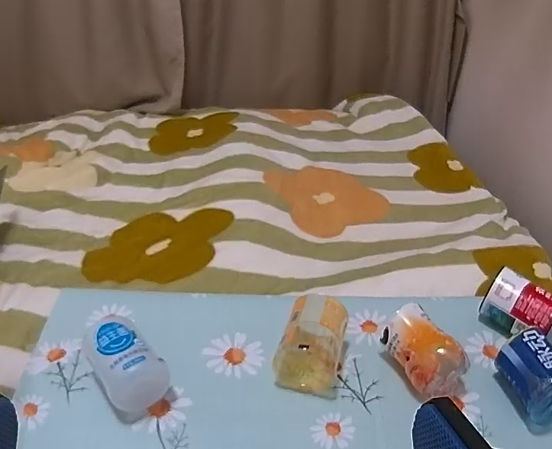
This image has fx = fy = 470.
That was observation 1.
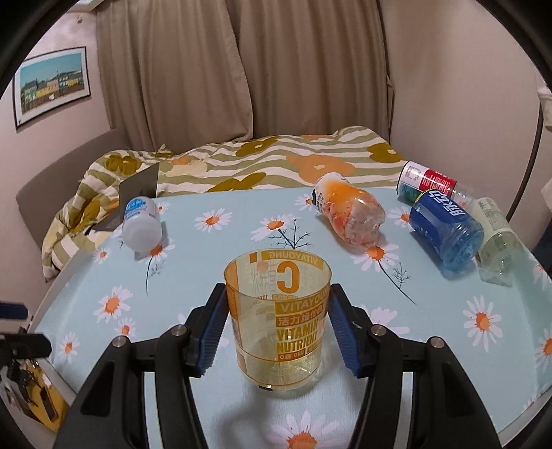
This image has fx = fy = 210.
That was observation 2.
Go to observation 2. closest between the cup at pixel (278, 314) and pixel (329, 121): The cup at pixel (278, 314)
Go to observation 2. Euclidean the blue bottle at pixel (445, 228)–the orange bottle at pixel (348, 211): 4 inches
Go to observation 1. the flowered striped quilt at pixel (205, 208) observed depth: 39 inches
